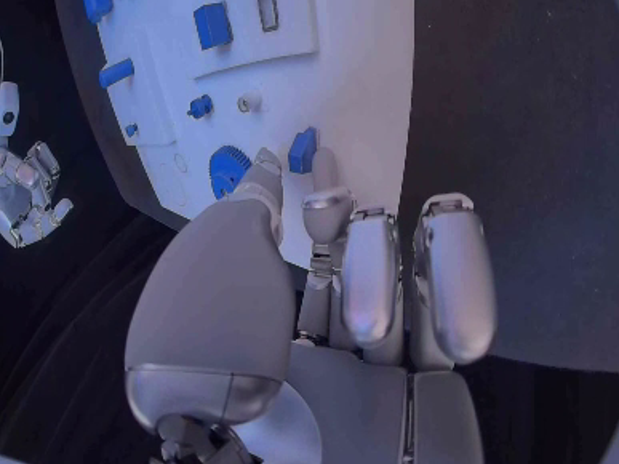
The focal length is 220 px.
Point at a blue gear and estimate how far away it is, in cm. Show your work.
Position in the image: (231, 168)
Opposite edges: (212, 189), (238, 149)
Size in the image = sqrt((238 - 212)^2 + (189 - 149)^2) = 48 px
Actual size: about 4.4 cm
Depth = focal length * actual size / size in the image = 220 * 4.4 / 48 = 20.2 cm
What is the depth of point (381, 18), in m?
0.090
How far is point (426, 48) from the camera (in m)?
0.087
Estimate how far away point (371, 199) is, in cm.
14.8
